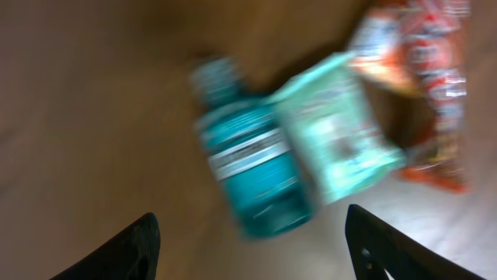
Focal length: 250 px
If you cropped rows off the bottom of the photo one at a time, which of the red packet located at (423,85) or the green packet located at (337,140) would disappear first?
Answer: The green packet.
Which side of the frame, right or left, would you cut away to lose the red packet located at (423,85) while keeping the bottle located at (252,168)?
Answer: Right.
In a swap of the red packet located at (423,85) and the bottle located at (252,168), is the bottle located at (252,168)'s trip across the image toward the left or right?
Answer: Right.
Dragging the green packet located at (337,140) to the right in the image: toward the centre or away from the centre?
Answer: Away from the centre.
